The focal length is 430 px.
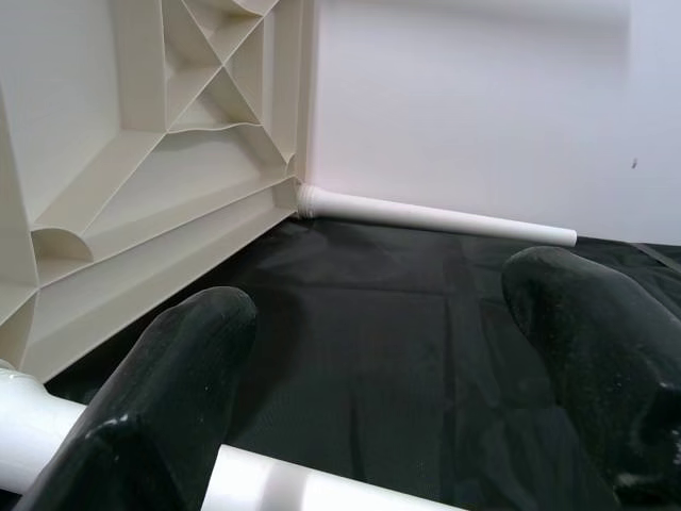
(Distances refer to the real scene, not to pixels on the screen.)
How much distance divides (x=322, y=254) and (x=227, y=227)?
4.74 inches

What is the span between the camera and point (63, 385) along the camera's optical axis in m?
0.23

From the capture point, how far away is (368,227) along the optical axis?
1.982 feet

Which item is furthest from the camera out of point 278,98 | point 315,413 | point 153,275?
point 278,98

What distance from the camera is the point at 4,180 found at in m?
0.18

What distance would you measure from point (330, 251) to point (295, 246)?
42 mm

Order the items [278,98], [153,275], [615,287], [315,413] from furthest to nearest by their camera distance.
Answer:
[278,98] → [153,275] → [315,413] → [615,287]

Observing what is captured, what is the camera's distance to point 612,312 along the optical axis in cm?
6.8

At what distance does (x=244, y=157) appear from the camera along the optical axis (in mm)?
431

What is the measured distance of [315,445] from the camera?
8.47 inches

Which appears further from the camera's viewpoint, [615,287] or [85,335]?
[85,335]

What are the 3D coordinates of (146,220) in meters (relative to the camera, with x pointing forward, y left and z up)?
(0.299, 0.135, 0.021)

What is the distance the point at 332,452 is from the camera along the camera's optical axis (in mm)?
212

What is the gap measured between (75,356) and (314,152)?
416 millimetres

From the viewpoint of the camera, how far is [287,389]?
0.26 metres

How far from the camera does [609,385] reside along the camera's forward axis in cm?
6.4

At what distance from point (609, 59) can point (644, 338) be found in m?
0.59

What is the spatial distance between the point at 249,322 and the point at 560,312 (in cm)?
6.2

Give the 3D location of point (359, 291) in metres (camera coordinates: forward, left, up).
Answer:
(0.430, -0.018, -0.040)

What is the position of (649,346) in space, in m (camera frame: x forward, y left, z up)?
(0.061, -0.044, -0.013)

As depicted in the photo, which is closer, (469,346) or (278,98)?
(469,346)

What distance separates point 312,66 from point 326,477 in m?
0.49

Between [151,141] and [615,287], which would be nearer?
[615,287]
